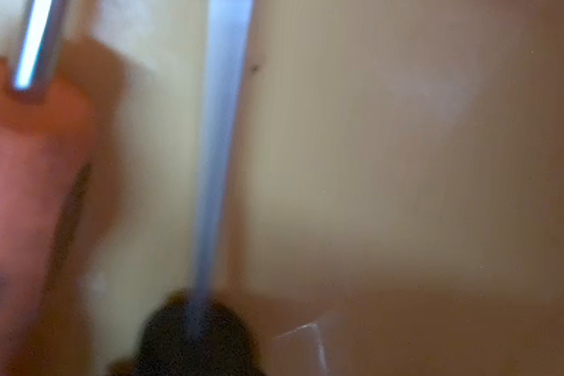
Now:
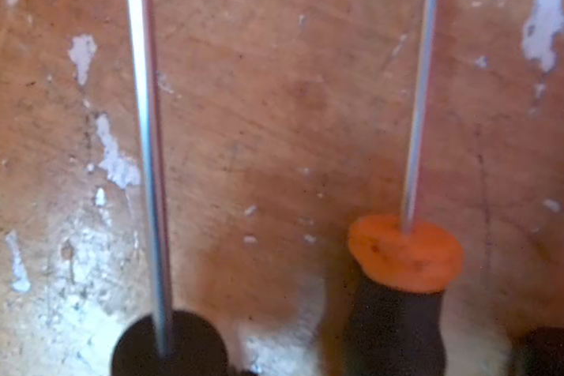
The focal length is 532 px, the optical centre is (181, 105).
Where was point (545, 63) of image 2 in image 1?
out of view
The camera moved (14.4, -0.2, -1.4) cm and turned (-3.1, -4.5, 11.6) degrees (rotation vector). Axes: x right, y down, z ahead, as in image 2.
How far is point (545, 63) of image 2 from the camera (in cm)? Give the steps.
Match in image 1: out of view, so can't triangulate
Estimated depth ≈ 10.1 cm
